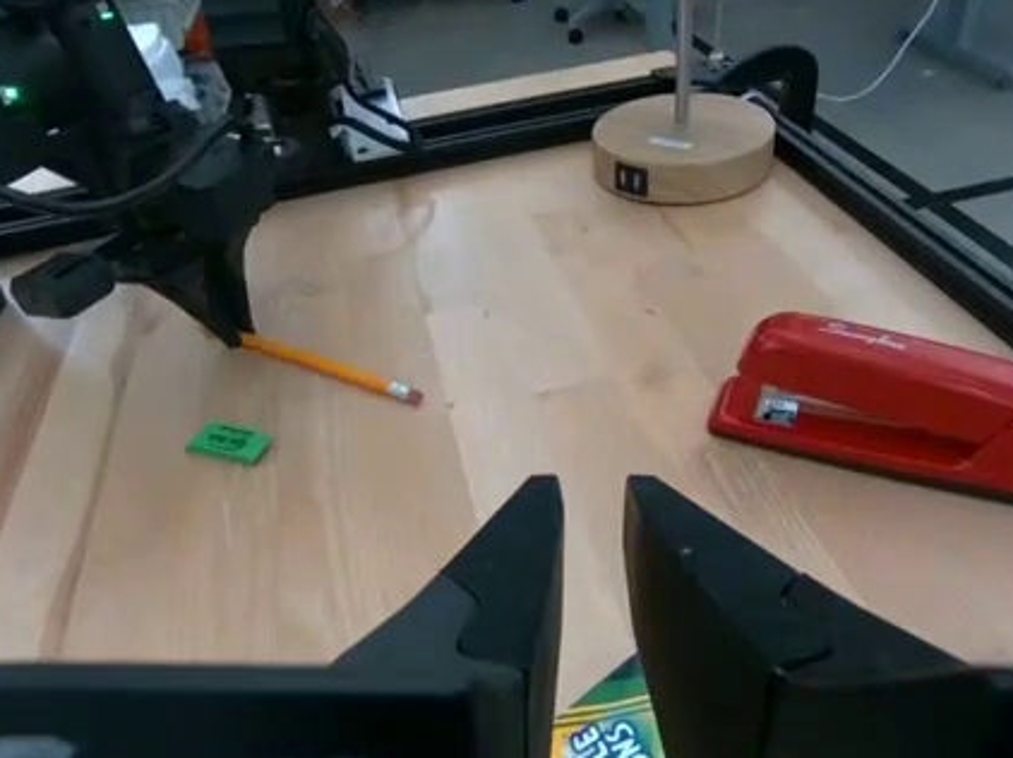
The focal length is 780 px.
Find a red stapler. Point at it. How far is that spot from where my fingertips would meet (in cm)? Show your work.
Where the fingertips would meet: at (593, 501), depth ≈ 10.9 cm
Red stapler: at (934, 411), depth ≈ 32.8 cm
Forward = object depth − fingertip depth = 32.8 − 10.9 = 21.9 cm
Right of the fingertips ≈ 16.7 cm
Down from the fingertips ≈ -0.1 cm
Distance = √(forward² + right² + down²) = √(21.9² + 16.7² + (-0.1)²) = 27.5 cm
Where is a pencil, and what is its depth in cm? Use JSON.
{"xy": [332, 368], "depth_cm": 45.9}
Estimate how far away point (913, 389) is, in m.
0.328
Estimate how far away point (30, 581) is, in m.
0.365
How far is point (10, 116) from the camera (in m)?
0.333
